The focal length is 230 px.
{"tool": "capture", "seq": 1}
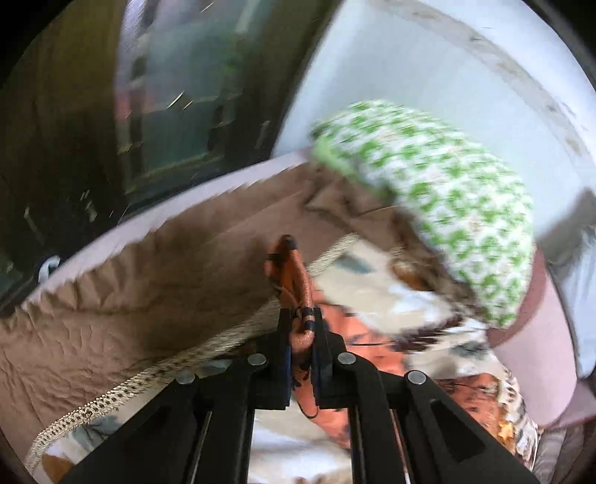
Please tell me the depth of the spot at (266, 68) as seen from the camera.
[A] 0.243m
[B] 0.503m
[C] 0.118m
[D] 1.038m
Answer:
B
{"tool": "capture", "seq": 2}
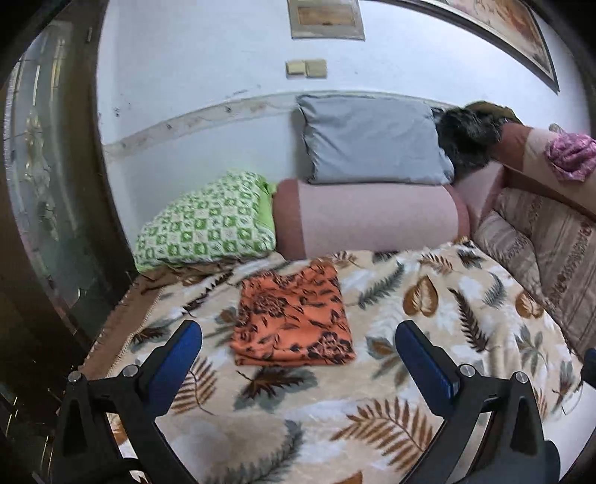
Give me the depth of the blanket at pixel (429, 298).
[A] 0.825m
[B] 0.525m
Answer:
B
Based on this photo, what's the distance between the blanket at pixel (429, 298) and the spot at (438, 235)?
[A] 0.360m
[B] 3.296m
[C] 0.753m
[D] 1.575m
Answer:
A
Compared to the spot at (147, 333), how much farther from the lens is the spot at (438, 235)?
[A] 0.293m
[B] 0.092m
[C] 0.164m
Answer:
A
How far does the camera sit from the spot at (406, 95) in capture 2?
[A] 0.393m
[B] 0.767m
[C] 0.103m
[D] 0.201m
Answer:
B
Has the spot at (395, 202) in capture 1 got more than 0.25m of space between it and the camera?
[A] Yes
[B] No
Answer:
A
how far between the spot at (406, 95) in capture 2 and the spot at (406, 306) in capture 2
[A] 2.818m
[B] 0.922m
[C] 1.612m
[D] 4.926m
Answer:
B
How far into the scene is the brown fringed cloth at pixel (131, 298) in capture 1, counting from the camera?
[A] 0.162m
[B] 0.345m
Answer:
A
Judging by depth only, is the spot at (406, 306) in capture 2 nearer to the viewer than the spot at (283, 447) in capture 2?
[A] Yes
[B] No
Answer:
B
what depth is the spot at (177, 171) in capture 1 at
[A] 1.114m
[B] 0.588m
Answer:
B
